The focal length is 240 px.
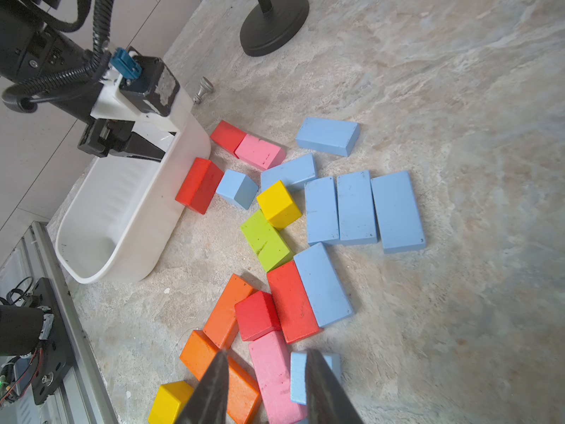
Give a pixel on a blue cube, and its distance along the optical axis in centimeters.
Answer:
(298,378), 16.8 centimeters

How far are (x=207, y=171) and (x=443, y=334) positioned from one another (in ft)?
0.893

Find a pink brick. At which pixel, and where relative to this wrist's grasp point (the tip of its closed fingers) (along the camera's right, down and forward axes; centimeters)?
(273, 371), offset (-0.2, 6.5, 9.5)

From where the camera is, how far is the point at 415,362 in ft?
0.553

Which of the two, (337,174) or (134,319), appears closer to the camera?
(337,174)

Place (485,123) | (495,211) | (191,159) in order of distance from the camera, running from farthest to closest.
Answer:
(191,159) → (485,123) → (495,211)

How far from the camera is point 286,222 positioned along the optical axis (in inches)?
9.71

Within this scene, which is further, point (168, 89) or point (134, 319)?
point (134, 319)

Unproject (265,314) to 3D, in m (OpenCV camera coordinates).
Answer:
(-0.015, 0.080, 0.193)

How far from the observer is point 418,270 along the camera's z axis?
19.1 cm

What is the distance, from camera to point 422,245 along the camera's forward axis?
0.188 meters

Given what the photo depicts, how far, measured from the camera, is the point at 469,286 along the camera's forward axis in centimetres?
17.5

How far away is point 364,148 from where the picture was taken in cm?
25.2

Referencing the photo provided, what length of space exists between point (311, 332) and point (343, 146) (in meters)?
0.165

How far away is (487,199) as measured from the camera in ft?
0.630

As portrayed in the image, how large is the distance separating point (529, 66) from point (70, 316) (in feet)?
2.021

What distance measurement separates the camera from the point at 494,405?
147 millimetres

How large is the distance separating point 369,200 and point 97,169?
0.380m

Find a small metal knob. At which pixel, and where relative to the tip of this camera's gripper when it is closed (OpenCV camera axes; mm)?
(203, 87), offset (-128, -249, 309)

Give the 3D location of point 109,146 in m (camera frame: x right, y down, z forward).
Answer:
(-0.183, -0.065, 0.242)
